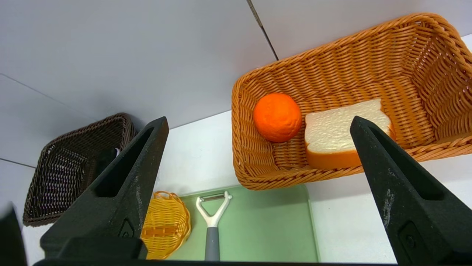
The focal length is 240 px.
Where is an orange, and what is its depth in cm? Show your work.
Pixel: (277, 113)
Edge pixels: (277, 93), (277, 142)
Size in the image = 142 - 93 = 49 px
Physical size: about 7.4 cm
Distance = focal length * physical size / size in the image = 240 * 7.4 / 49 = 36.2 cm
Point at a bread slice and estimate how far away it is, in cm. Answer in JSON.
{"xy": [332, 153], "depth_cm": 26.7}
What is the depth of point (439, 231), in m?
0.066
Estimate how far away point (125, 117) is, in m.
0.483
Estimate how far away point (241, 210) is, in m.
0.407
